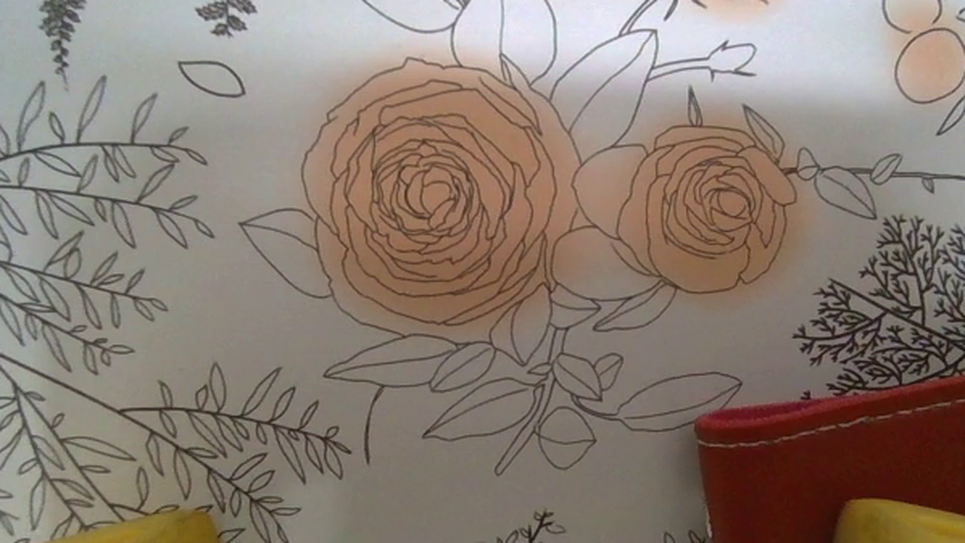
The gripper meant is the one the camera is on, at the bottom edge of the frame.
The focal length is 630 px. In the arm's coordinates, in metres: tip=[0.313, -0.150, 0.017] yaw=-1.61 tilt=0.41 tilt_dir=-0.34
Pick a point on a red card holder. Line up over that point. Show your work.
Red card holder: at (938, 443)
Where the gripper would land: (520, 517)
Error right in the picture ≈ 0.062 m
Error up in the picture ≈ 0.011 m
Picture right, in the arm's axes = (cos(yaw), sin(yaw)) = (cos(-1.61), sin(-1.61)) = (-0.039, -0.999)
Picture up, in the arm's axes = (-sin(yaw), cos(yaw)) = (0.999, -0.039)
Move = error right × picture right + error up × picture up = 0.062 × (-0.039, -0.999) + 0.011 × (0.999, -0.039) = (0.009, -0.062) m
Goal = tip + move = (0.313, -0.150) + (0.009, -0.062) = (0.322, -0.212) m
Length of the move = √(0.009² + (-0.062)²) = 0.063 m
Lined up already (within 0.02 m)? 0.063 ≥ 0.02, so no
